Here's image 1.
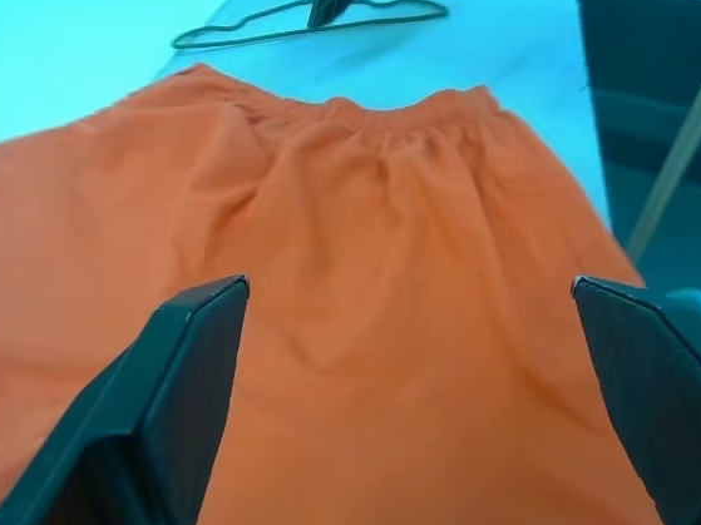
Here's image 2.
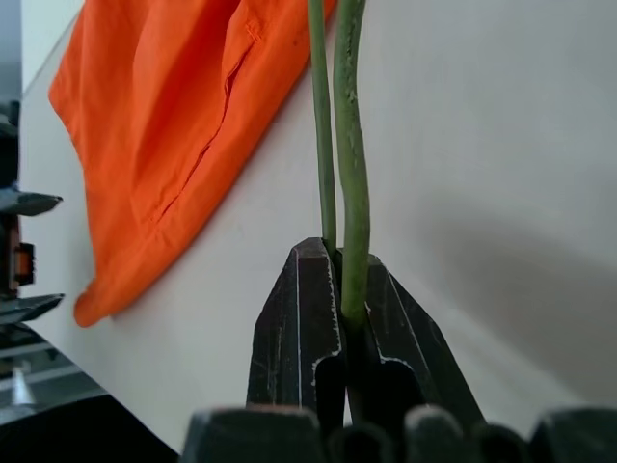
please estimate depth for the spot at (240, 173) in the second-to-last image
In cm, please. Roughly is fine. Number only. 34
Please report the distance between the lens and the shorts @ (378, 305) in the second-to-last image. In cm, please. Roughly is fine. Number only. 26
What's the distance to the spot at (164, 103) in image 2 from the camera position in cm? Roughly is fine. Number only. 24
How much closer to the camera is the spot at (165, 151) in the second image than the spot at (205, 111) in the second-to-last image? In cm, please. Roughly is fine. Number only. 13
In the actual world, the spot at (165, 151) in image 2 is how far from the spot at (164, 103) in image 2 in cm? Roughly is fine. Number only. 3
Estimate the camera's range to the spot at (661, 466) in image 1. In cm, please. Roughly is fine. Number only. 7
